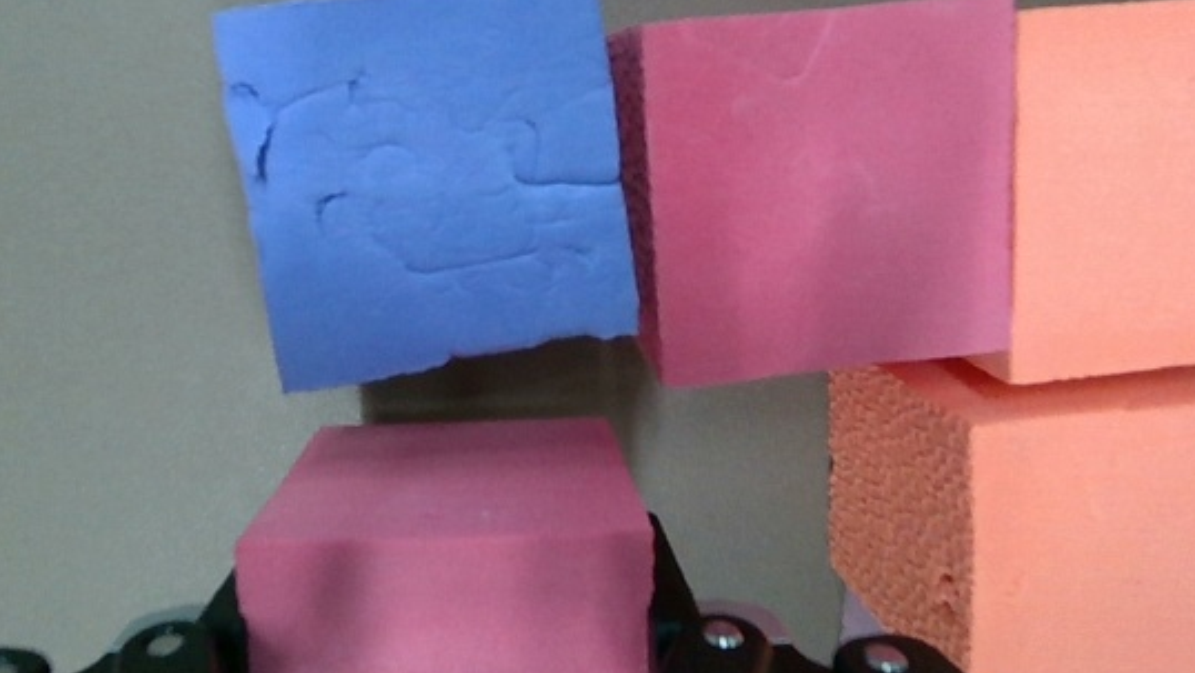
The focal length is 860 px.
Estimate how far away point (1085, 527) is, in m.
0.14
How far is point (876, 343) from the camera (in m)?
0.14
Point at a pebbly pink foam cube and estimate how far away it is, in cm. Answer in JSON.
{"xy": [449, 578], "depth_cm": 11.6}
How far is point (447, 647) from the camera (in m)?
0.12
